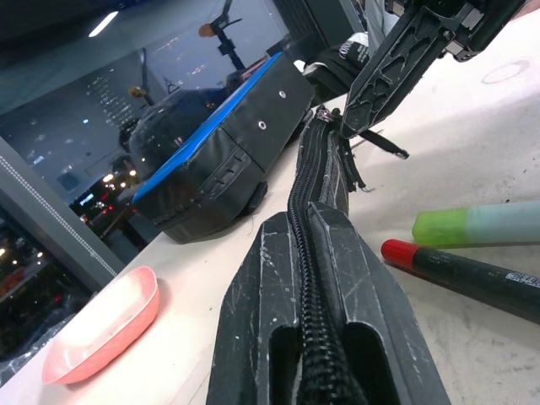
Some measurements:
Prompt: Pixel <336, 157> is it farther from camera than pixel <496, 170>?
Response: No

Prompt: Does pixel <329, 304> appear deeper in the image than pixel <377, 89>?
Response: No

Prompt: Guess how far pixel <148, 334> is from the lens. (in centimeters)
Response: 35.5

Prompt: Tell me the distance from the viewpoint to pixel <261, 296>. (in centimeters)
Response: 6.3

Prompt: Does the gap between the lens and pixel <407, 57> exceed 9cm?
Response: Yes

